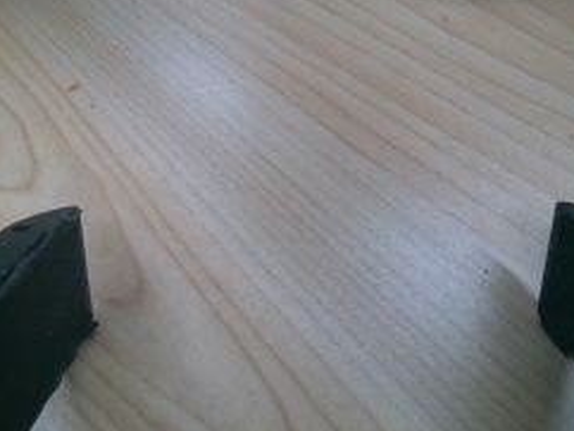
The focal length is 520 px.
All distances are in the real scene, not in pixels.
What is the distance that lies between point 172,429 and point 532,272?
0.07 m

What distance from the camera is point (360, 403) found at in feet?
0.30

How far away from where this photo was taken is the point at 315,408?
3.63 inches

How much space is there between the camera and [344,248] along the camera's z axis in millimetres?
105

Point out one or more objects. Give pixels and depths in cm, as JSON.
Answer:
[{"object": "table", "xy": [267, 144], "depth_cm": 11.5}]

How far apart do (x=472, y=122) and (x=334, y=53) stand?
0.04m

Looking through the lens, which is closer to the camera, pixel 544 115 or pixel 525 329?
pixel 525 329

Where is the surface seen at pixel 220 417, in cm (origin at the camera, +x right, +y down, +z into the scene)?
(-1.2, 3.5, 9.1)

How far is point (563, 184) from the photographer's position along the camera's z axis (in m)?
0.11

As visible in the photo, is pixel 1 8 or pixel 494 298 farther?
pixel 1 8

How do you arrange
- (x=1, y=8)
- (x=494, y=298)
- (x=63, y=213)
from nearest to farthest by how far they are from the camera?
(x=63, y=213) → (x=494, y=298) → (x=1, y=8)

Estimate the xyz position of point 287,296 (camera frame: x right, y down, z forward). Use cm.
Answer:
(0.0, 1.6, 10.1)

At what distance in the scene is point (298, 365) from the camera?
0.10 m

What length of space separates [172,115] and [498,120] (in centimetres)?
7.5

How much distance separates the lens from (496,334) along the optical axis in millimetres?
99

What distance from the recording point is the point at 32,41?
126mm

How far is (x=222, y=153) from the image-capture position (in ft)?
0.37

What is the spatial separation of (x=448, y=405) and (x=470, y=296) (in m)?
0.02
